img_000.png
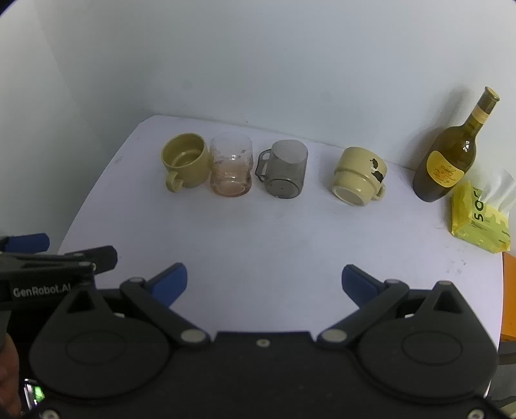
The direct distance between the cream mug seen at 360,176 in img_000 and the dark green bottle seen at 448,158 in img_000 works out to 16.7 cm.
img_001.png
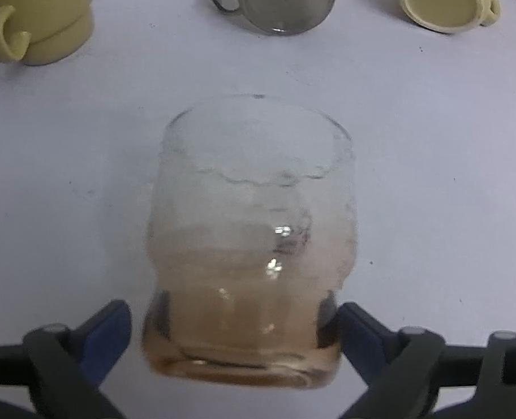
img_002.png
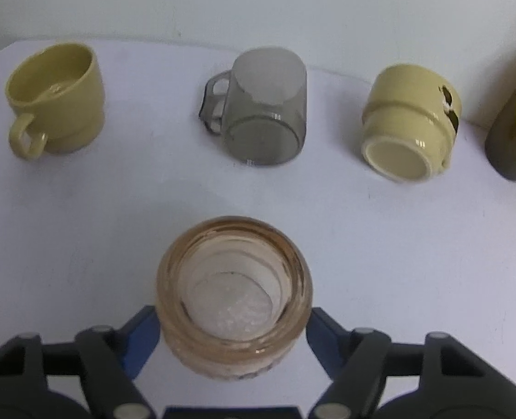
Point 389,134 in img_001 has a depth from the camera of 24.5 cm.
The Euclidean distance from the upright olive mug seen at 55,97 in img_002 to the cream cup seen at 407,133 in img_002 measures 27.3 cm.
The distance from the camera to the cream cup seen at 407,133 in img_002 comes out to 25.1 cm.
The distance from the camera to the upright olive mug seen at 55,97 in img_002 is 21.6 cm.
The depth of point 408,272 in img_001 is 19.3 cm.
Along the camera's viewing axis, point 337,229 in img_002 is 28.4 cm out.
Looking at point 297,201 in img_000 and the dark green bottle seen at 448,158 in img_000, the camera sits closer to the dark green bottle seen at 448,158 in img_000.
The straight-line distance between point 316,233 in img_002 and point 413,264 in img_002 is 9.4 cm.
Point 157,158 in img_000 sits 49.6 cm from the camera.
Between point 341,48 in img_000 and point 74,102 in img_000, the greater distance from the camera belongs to point 74,102 in img_000.
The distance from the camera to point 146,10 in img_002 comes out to 28.9 cm.
